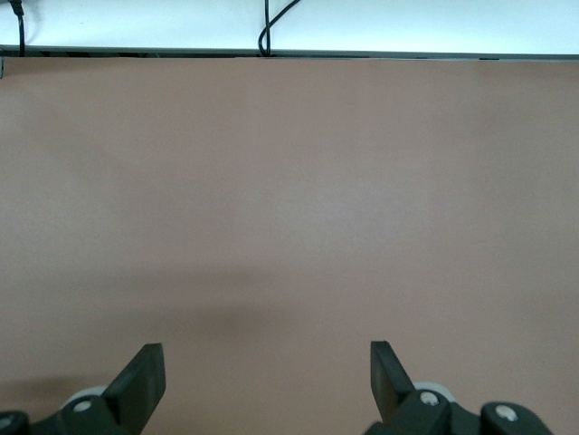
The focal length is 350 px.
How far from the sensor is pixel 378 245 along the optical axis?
1.972 ft

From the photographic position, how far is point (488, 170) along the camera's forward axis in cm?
60.9

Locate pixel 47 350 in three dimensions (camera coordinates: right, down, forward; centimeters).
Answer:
(-41.2, 22.1, 58.4)

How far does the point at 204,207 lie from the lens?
1.963 feet

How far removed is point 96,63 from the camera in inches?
23.84

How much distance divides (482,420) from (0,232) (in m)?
0.739

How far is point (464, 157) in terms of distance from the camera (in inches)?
24.01

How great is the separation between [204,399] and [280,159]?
427mm

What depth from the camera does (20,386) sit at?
58.1cm

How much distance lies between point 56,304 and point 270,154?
44.4cm

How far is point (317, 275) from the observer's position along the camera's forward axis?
1.959ft

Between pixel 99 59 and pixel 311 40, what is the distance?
373mm

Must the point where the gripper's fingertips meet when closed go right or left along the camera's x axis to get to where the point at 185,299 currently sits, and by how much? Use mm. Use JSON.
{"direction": "left", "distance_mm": 170}

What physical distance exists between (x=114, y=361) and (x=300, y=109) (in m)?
0.534

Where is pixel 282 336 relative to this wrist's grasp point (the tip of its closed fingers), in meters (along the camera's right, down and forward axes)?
(-0.005, 0.139, 0.428)

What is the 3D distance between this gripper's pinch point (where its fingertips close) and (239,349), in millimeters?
462

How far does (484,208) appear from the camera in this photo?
1.989ft

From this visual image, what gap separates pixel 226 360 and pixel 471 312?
42.7 centimetres

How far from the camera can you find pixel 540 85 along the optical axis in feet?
2.031

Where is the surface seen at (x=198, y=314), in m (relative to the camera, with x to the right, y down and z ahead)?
(-0.158, 0.161, 0.591)

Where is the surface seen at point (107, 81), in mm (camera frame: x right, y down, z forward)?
(-321, -240, 604)

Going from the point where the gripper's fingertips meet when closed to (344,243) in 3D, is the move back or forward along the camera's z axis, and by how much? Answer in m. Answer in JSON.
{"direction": "forward", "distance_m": 0.436}
